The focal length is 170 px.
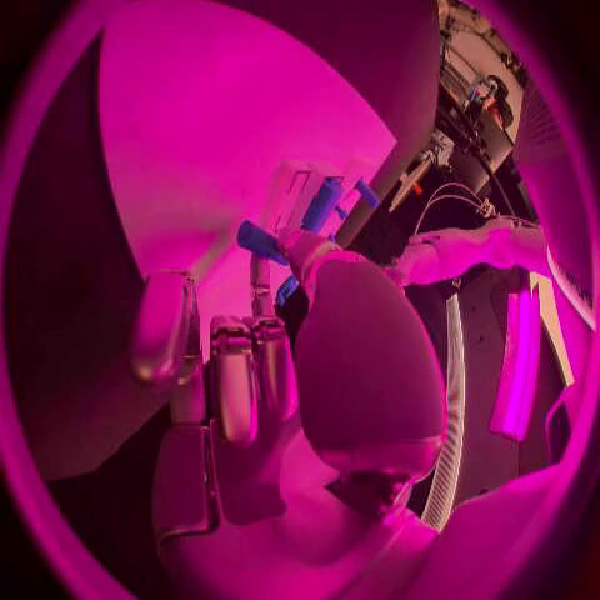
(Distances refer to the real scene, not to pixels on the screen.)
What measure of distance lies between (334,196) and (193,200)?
11.9 centimetres

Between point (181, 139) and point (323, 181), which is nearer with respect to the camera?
point (181, 139)

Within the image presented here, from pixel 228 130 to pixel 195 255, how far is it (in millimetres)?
75

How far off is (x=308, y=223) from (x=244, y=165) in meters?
0.09

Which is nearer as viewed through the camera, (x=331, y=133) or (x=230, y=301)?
(x=331, y=133)

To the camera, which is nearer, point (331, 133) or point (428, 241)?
point (331, 133)

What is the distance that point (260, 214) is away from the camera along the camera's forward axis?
138 mm

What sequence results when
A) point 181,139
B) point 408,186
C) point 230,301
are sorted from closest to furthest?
point 181,139 → point 230,301 → point 408,186

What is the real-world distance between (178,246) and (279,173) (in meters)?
0.09

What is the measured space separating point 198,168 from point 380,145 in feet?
0.87

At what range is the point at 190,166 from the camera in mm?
65

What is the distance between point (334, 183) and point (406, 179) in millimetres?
1678

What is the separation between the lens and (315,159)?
0.13 meters

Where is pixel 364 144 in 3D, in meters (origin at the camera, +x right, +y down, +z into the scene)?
(0.088, -0.158, 0.168)

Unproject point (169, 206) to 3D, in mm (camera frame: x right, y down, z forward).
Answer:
(-68, -40, 70)

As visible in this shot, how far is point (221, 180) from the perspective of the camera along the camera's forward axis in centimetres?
8.6

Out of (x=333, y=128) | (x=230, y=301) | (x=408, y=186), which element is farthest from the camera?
(x=408, y=186)

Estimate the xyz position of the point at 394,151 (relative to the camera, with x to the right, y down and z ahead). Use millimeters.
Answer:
(211, -253, 268)

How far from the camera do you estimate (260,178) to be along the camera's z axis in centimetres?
10.8

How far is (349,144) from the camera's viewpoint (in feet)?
0.49

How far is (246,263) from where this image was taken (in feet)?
0.59

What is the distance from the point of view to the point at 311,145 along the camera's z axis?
0.12 meters

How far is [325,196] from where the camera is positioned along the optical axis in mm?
144
